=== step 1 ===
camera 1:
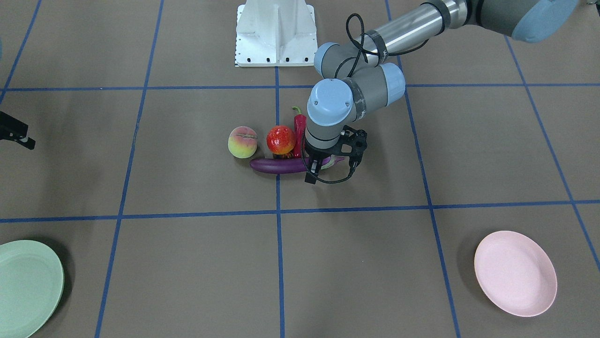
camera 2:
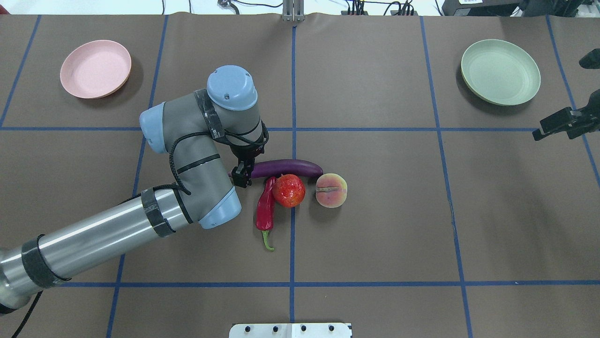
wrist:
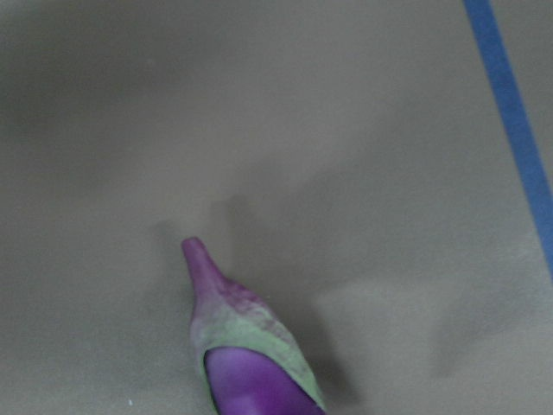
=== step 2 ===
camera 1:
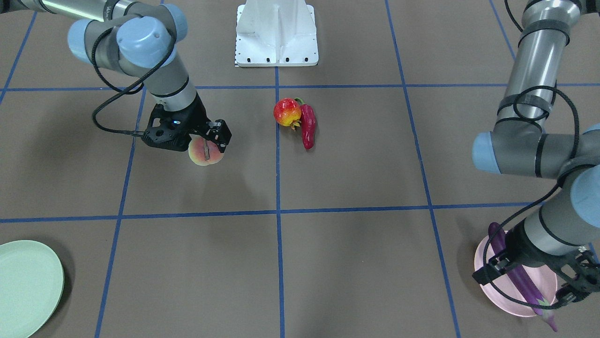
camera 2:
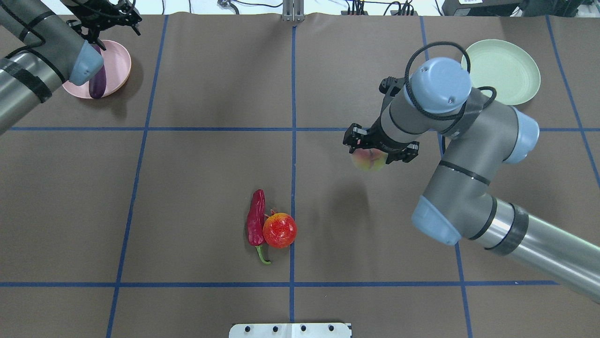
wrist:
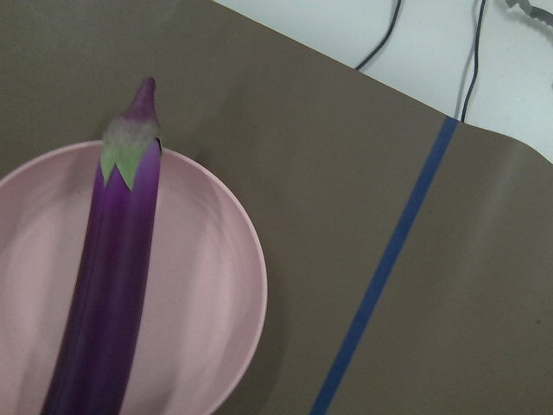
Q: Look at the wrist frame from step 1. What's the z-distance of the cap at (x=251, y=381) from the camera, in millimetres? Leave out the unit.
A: 138
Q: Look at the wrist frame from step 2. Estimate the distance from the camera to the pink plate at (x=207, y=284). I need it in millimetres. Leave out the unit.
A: 275
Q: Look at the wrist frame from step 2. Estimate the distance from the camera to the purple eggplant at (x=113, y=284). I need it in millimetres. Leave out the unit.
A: 223
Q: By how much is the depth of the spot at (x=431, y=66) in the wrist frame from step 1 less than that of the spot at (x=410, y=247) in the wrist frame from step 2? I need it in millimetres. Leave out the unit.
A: 125
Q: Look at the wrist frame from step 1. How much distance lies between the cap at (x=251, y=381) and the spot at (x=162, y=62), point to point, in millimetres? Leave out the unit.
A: 135
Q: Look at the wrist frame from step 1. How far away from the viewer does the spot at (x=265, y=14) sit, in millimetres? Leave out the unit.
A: 170
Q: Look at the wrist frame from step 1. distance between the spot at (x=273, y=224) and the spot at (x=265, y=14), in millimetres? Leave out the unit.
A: 89
